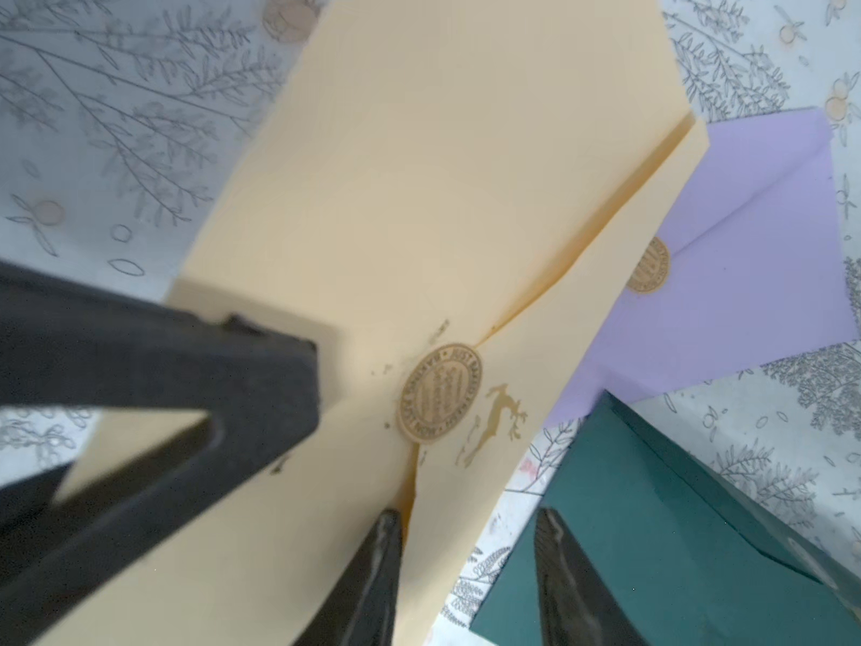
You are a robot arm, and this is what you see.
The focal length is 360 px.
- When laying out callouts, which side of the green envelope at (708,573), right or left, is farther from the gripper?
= right
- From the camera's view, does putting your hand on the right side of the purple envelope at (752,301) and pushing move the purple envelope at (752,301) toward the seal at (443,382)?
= yes
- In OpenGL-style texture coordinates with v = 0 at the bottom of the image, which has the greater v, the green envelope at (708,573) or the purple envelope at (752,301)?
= the purple envelope
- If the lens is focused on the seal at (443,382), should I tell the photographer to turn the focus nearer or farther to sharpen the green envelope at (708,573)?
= farther
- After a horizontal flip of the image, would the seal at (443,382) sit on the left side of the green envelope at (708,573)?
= no
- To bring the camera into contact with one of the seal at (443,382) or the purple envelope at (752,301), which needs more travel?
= the purple envelope
